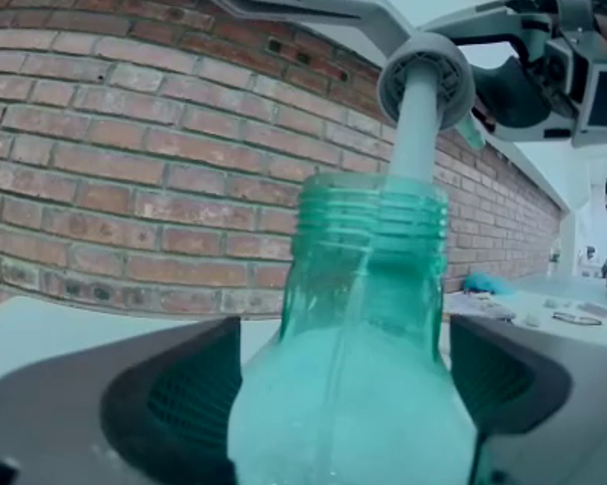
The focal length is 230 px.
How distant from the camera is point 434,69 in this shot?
10.4 cm

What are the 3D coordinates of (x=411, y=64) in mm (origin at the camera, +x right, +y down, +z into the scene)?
(65, -114, 109)

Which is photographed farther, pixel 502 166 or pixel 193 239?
pixel 502 166

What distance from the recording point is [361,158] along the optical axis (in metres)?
0.556

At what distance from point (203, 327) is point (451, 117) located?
0.671 feet

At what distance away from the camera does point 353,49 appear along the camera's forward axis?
17.72 inches

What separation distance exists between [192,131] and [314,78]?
0.312m

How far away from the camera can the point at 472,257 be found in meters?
0.813

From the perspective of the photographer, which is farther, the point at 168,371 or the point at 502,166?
the point at 502,166

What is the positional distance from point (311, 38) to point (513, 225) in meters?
1.399

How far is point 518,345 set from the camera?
2.35 inches

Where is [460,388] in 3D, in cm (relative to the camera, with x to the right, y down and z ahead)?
(7.5, 7.9, 9.2)

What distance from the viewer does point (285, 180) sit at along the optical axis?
491mm

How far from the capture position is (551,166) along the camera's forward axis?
0.941m

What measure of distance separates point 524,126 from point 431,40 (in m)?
0.093

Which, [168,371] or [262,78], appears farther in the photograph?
[262,78]

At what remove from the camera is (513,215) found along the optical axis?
0.982m
